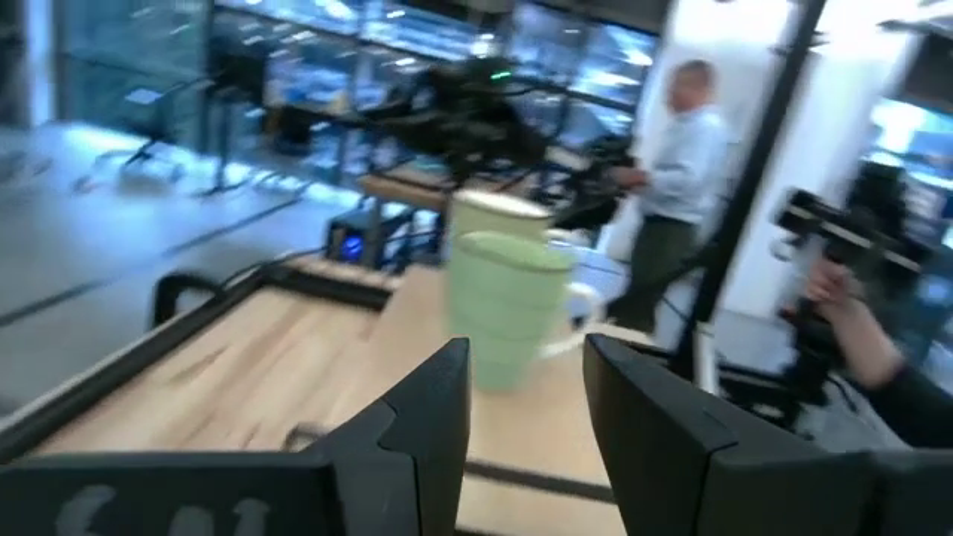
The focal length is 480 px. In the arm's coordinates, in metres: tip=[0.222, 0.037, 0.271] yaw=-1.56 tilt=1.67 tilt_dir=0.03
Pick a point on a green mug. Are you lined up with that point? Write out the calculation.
Green mug: at (507, 304)
Going straight down, the gripper lands: below the image
Gap right in the image ≈ 0.019 m
Gap up in the image ≈ 0.217 m
Image right, in the arm's axes = (cos(yaw), sin(yaw)) = (cos(-1.56), sin(-1.56)) = (0.011, -1.000)
Image up, in the arm's axes = (-sin(yaw), cos(yaw)) = (1.000, 0.011)
Move = gap right × image right + gap up × image up = 0.019 × (0.011, -1.000) + 0.217 × (1.000, 0.011) = (0.217, -0.017) m
New position = tip + move = (0.222, 0.037) + (0.217, -0.017) = (0.439, 0.020) m
Length of the move = √(0.217² + (-0.017)²) = 0.218 m
Lined up (within 0.02 m)? 0.218 ≥ 0.02, so no
